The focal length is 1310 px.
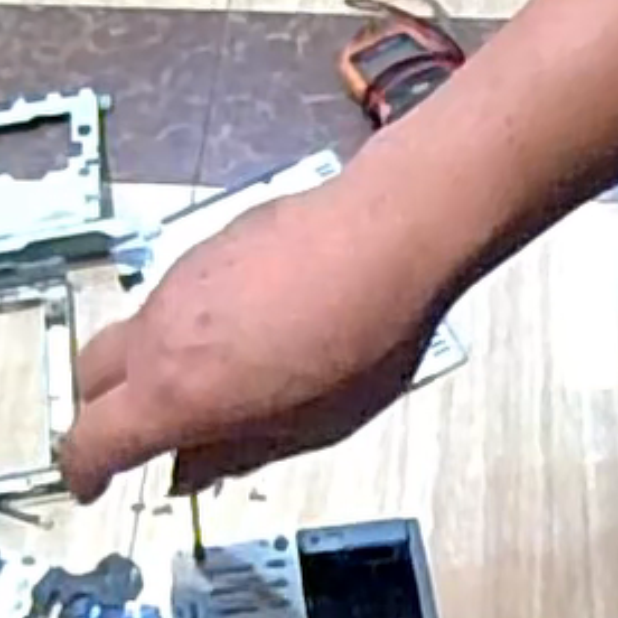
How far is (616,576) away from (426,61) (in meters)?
0.35

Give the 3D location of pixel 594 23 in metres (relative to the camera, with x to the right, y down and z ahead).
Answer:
(0.083, -0.083, 0.370)

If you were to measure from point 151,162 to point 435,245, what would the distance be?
20.24 inches

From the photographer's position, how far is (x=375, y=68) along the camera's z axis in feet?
2.81

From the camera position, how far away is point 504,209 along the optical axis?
377mm

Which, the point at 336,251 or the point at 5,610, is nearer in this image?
the point at 336,251

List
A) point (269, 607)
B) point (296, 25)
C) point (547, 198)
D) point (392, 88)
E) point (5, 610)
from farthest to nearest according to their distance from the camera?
point (296, 25)
point (392, 88)
point (5, 610)
point (269, 607)
point (547, 198)

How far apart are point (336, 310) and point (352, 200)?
0.03 meters

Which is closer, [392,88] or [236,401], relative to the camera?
[236,401]

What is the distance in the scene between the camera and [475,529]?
2.350 ft

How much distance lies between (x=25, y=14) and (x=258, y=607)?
0.58 metres

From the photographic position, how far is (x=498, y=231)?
1.241 feet

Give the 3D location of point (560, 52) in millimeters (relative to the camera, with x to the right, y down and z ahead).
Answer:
(73, -74, 372)

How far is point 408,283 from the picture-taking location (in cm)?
38.1

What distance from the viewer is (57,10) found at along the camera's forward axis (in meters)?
0.95

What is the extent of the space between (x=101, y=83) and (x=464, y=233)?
0.57m

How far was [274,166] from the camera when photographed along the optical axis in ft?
2.81

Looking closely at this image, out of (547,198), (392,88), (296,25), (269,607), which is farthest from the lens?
(296,25)

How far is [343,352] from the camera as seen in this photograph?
38.4 centimetres

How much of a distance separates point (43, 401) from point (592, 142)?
48.4cm

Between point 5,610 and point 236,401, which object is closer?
point 236,401

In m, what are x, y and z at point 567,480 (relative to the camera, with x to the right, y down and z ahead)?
(0.146, 0.097, 0.732)

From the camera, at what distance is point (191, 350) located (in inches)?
15.28
